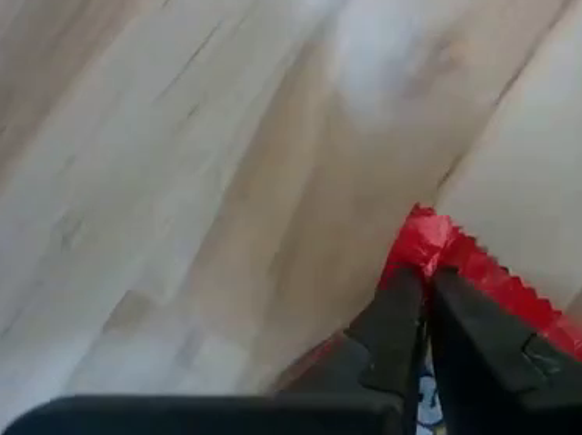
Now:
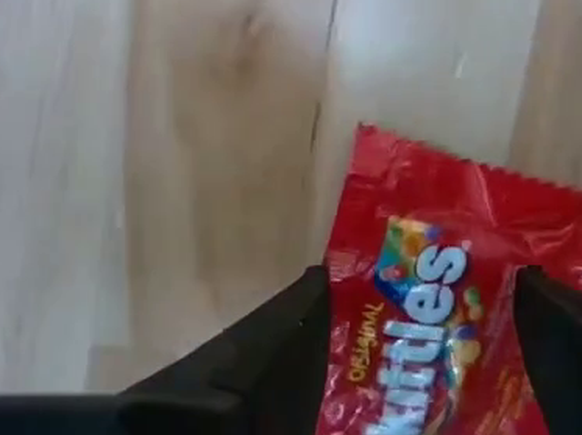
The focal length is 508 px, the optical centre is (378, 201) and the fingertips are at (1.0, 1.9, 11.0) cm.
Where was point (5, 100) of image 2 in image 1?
[174, 17]
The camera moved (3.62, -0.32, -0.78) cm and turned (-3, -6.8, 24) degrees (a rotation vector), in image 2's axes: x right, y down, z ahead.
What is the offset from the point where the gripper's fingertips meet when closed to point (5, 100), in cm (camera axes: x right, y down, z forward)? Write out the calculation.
In image 1: (174, 17)
Lens distortion: small
Corrected for the turn = (174, 17) rotated by (3, 6.8, -24) degrees = (177, 81)
Shift in x = 177 − 5 = 172 px
Pixels from centre = 177 − 378 = -201 px
Depth = (focal length × move right − pixels from centre × move ahead) ÷ shift = (508 × 3.62 − (-201) × (-0.78)) ÷ 172 = (1838.96 − 156.78) ÷ 172 = 1682.18 ÷ 172 = 9.8 cm
Right of the camera = (x − centre x) × depth ÷ focal length = (5 − 378) × 9.8 ÷ 508 = -7.2 cm
Down from the camera = (y − centre y) × depth ÷ focal length = (100 − 201) × 9.8 ÷ 508 = -1.9 cm
Offset = (right, down, depth) − fingertips = (-7.2, -1.9, 9.8) − (1.0, 1.9, 11.0) = (-8.2, -3.8, -1.2) cm
Between the fingers? no
